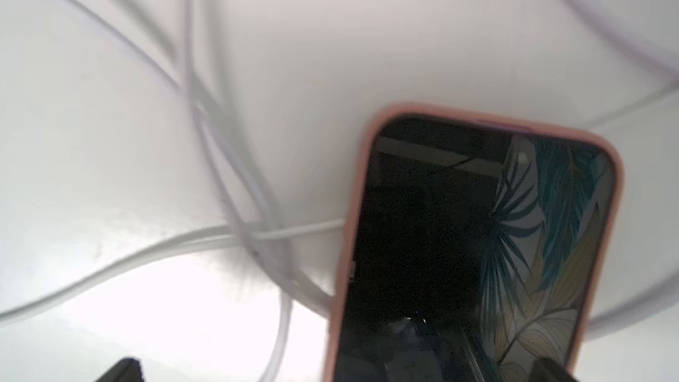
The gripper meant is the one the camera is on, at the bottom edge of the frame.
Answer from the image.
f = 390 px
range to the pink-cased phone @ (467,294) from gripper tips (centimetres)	4.5
